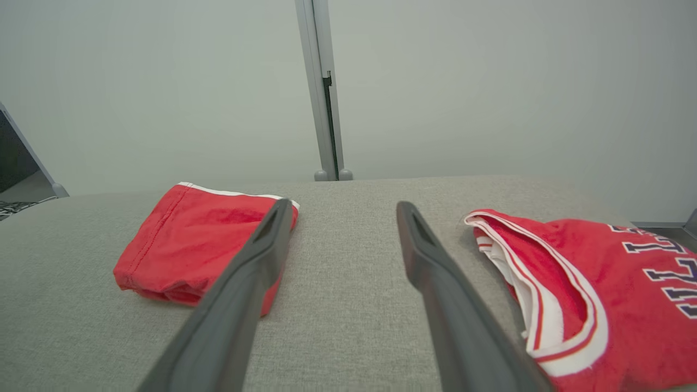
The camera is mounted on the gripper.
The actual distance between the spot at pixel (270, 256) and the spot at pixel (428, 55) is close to 61 cm.
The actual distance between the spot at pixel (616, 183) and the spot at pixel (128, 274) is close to 100 cm.
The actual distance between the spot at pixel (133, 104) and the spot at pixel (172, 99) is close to 12 cm.
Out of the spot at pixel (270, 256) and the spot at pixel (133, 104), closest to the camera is the spot at pixel (270, 256).
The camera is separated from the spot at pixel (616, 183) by 67 cm.
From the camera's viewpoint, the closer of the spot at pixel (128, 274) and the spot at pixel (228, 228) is the spot at pixel (128, 274).
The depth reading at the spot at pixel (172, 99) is 68 cm.
